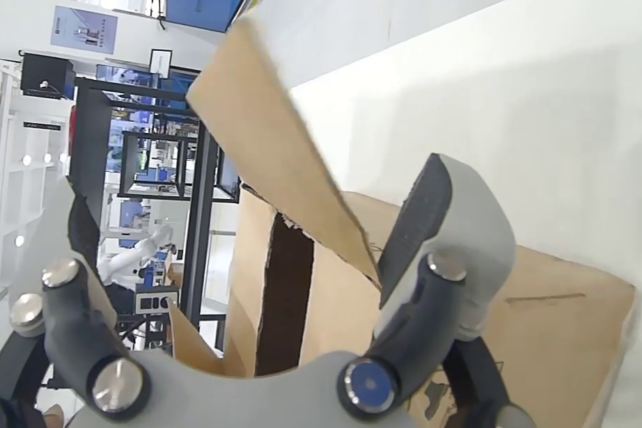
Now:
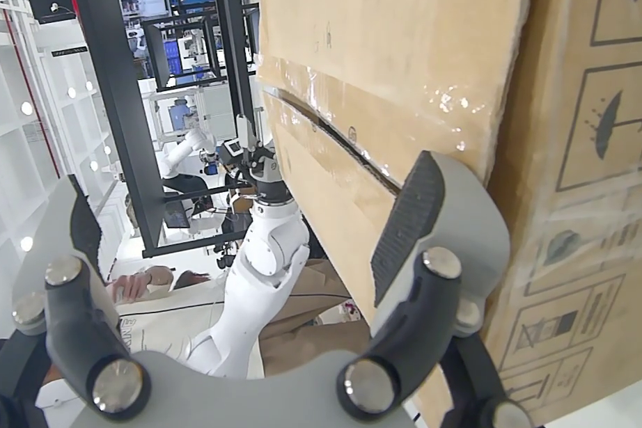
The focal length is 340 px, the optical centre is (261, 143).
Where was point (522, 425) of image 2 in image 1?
on the gripper
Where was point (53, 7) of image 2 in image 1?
[43, 84]
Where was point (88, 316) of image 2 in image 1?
on the gripper
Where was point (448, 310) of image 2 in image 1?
on the gripper
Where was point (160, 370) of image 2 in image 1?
on the gripper
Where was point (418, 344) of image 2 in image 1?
on the gripper
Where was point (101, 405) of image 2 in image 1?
on the gripper
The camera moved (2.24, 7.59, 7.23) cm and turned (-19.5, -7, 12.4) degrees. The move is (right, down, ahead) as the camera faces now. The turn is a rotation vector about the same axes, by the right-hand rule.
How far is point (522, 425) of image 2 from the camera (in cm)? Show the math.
Match in image 1: it moves with the camera, so can't triangulate
Depth ≈ 6.0 cm
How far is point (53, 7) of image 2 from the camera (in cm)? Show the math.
Match in image 1: (43, 84)
Lens distortion: too large to triangulate
Depth ≈ 317.6 cm
